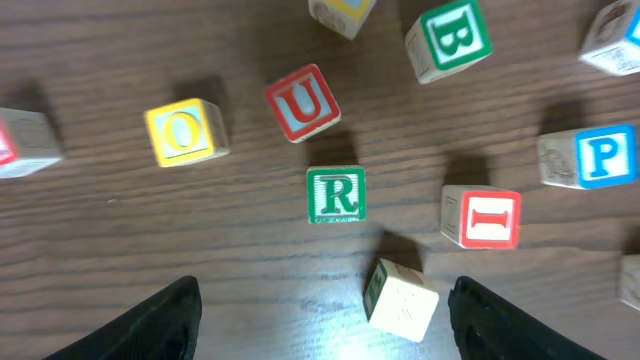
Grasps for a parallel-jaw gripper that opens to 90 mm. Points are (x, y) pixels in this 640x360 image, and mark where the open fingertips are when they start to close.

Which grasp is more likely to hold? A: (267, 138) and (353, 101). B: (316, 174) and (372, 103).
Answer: A

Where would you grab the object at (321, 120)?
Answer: [[264, 130], [346, 87]]

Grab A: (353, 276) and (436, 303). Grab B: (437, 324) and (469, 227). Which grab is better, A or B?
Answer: A

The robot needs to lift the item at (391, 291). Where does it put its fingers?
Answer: [[328, 294], [462, 287]]

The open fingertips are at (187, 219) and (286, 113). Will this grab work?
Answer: No

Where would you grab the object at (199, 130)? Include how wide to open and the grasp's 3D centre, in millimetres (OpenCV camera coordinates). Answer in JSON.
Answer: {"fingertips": [[141, 92], [253, 175]], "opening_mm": 79, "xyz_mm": [-71, -26, 186]}

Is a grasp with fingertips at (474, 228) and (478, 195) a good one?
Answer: No

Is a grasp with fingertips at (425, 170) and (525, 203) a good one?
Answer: Yes

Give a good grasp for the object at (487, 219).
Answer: [[441, 151], [499, 268]]

